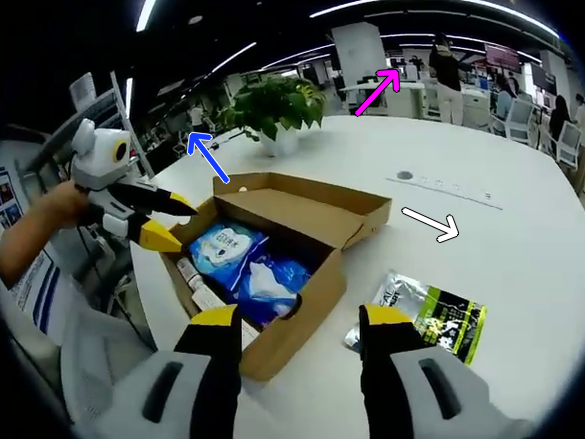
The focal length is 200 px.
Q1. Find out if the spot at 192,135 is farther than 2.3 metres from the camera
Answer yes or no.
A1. Yes

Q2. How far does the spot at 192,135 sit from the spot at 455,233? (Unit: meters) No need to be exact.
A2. Best guess: 6.3 metres.

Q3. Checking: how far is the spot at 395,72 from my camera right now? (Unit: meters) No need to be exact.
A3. Depth: 3.6 metres.

